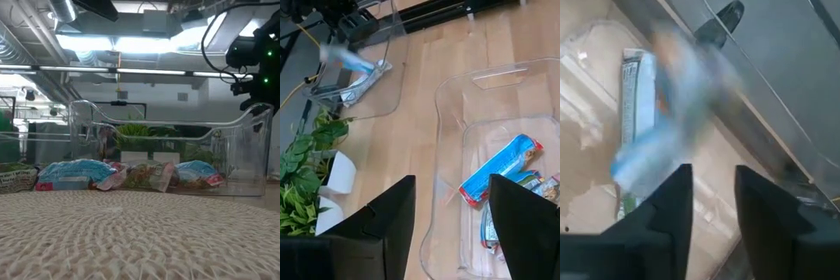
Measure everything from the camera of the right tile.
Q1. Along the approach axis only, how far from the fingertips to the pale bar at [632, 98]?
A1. 108 mm.

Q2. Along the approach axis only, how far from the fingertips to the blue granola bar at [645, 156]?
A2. 93 mm.

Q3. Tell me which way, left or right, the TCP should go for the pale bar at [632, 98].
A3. Left.

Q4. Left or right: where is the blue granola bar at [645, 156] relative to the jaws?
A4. Left.

